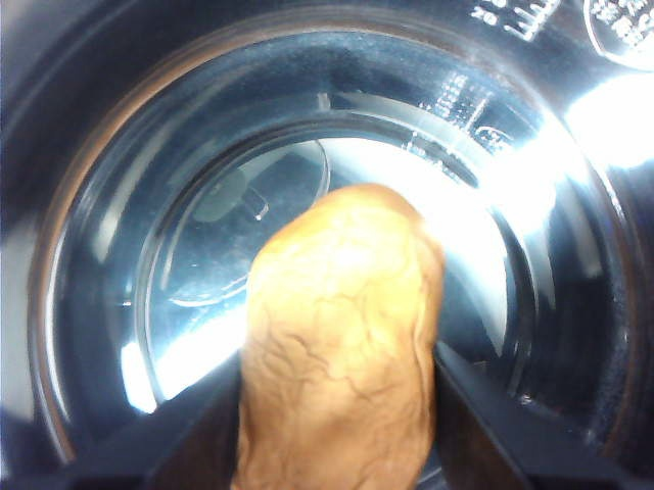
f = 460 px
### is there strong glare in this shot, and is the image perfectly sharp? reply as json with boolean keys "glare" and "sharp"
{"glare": true, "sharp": false}

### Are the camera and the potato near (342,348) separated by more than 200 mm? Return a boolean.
false

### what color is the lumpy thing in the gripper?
it's a yellowish orange, looking paler where the light hits it.

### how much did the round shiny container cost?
i can't tell what it cost from a photo.

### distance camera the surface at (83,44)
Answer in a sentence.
The camera is 123 mm from the surface at (83,44).

